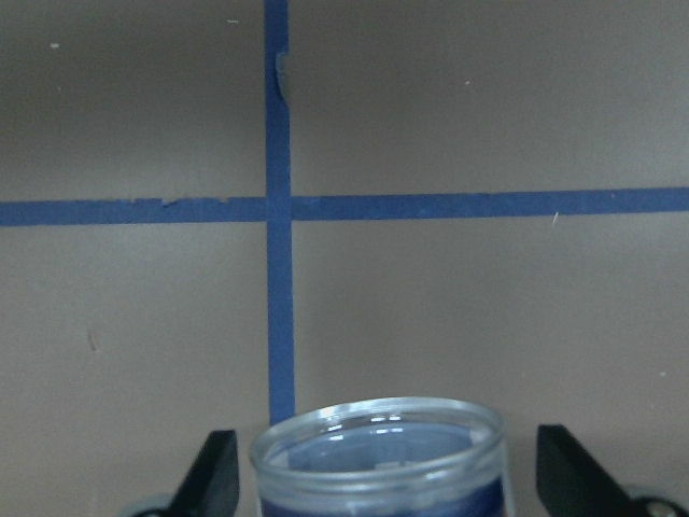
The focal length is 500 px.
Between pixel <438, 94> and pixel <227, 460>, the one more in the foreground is pixel <227, 460>.
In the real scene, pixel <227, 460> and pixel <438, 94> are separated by 6.1 inches, point to point.
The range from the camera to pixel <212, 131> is 7.9 inches.
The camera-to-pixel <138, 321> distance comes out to 7.7 inches.
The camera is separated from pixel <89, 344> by 7.7 inches.
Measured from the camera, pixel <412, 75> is 8.0 inches away.
